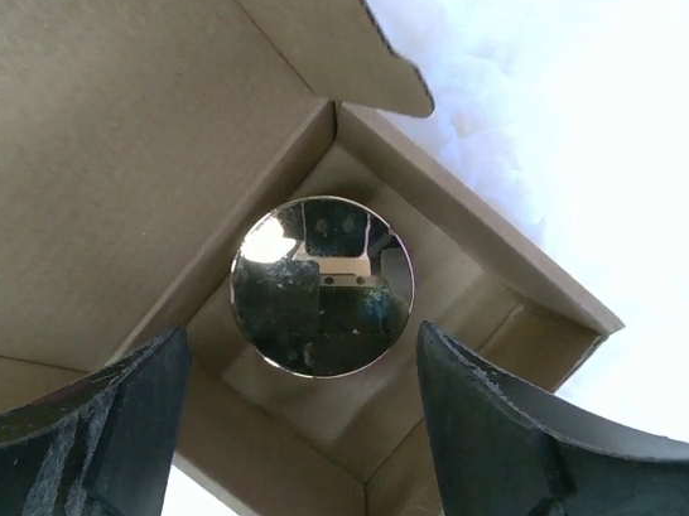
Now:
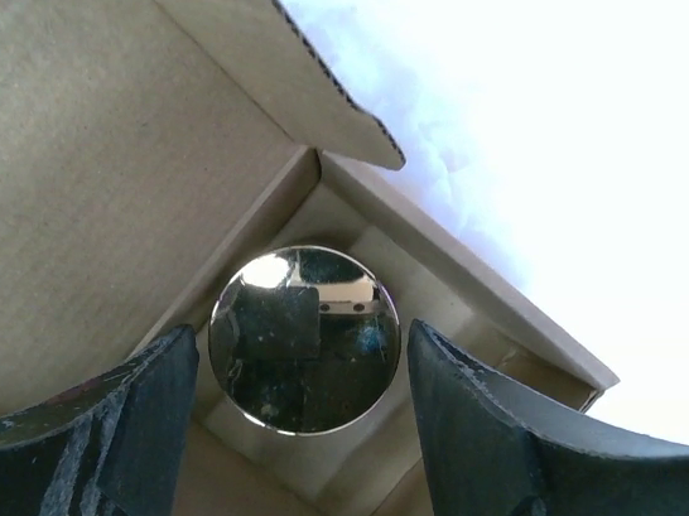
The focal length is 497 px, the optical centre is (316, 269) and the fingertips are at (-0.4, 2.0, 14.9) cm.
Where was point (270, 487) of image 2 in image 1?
[286, 433]
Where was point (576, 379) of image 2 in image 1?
[581, 326]
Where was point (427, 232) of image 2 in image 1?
[441, 183]
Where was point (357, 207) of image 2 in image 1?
[372, 164]
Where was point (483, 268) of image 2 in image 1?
[496, 217]
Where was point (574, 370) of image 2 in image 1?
[580, 316]
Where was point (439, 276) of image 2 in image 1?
[451, 235]
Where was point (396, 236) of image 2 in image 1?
[410, 193]
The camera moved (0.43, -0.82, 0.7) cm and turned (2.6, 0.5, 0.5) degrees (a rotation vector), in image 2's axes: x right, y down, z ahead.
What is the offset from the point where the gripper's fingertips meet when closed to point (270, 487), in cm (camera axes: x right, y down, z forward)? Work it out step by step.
Same point in image 1: (286, 433)
Lens distortion: small
With the camera's turn undone = (286, 433) rotated by (-2.6, -0.5, -0.5) degrees = (283, 459)
Parallax in y = 459 - 487 = -28 px
Pixels from centre = 459 - 269 = 190 px
Depth = (focal length · move down - pixels from centre · move ahead) / parallax = (497 · (-0.82) - 190 · 0.7) / (-28) = (-407.54 - 133) / (-28) = -540.54 / (-28) = 19.3 cm
Right of the camera = (x - centre x) · depth / focal length = (270 - 316) · 19.3 / 497 = -1.8 cm
Down from the camera = (y - centre y) · depth / focal length = (487 - 269) · 19.3 / 497 = 8.5 cm
From the fingertips = (right, down, depth) - fingertips = (-1.8, 8.5, 19.3) - (-0.4, 2.0, 14.9) = (-1.4, 6.5, 4.4) cm
Between the fingers? no
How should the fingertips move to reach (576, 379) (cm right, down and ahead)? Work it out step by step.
Same point in image 1: (581, 326)
Lens distortion: small
With the camera's turn undone = (581, 326) rotated by (-2.6, -0.5, -0.5) degrees = (578, 346)
Parallax in y = 346 - 379 = -33 px
Pixels from centre = 346 - 269 = 77 px
Depth = (focal length · move down - pixels from centre · move ahead) / parallax = (497 · (-0.82) - 77 · 0.7) / (-33) = (-407.54 - 53.9) / (-33) = -461.44 / (-33) = 14.0 cm
Right of the camera = (x - centre x) · depth / focal length = (576 - 316) · 14.0 / 497 = 7.3 cm
Down from the camera = (y - centre y) · depth / focal length = (379 - 269) · 14.0 / 497 = 3.1 cm
From the fingertips = (right, down, depth) - fingertips = (7.3, 3.1, 14.0) - (-0.4, 2.0, 14.9) = (7.7, 1.1, -0.9) cm
Between the fingers? no
